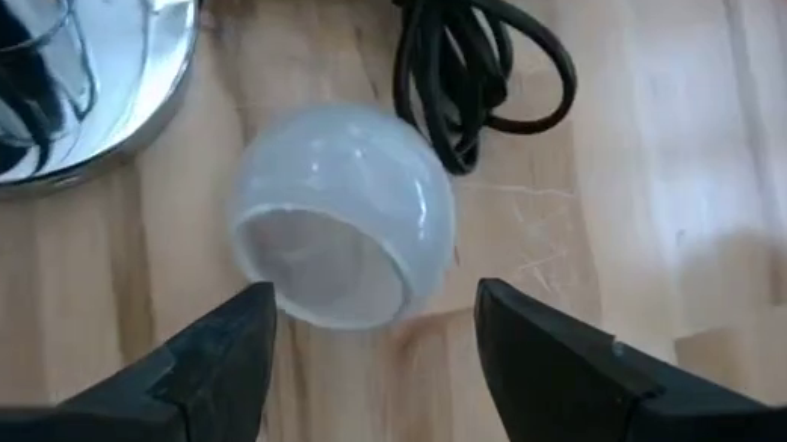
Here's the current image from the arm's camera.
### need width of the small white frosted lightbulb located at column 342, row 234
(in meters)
0.05 meters

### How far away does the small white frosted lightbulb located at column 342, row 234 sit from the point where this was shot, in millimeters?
112 millimeters

